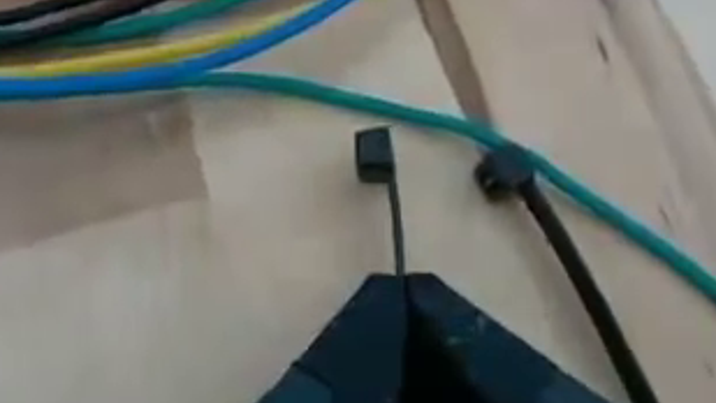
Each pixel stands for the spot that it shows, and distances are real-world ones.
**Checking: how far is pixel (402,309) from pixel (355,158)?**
38 millimetres

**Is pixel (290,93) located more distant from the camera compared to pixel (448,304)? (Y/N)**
Y

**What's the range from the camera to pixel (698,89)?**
Maybe 135 millimetres.

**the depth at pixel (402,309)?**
Approximately 92 millimetres.

